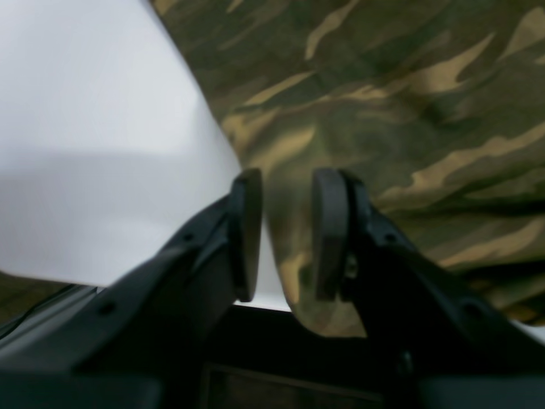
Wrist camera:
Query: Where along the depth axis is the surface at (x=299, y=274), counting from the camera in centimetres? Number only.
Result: 18.5
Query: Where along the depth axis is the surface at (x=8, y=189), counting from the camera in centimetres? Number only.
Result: 21.9
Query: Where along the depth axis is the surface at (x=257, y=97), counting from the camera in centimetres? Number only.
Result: 18.9
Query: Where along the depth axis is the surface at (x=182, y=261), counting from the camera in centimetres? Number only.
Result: 7.7
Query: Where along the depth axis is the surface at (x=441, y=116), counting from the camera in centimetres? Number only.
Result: 16.7
